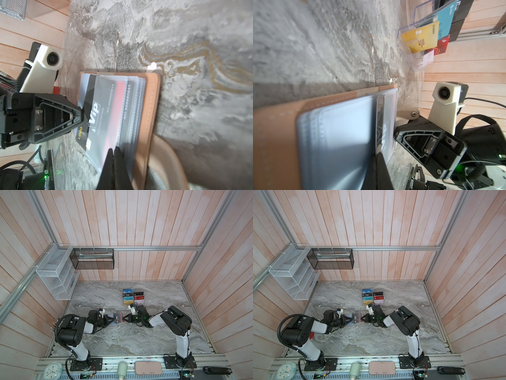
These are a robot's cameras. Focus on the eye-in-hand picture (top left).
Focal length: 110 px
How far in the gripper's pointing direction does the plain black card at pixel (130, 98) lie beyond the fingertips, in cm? Looks like 1.7 cm.
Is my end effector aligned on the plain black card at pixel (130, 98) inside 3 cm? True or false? false
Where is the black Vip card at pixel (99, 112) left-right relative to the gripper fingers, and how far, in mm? Estimate: 14 mm to the left.
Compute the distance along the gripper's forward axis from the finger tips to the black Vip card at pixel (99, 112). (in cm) 3.9 cm from the fingertips.
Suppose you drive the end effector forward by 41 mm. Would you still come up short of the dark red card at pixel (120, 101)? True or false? false
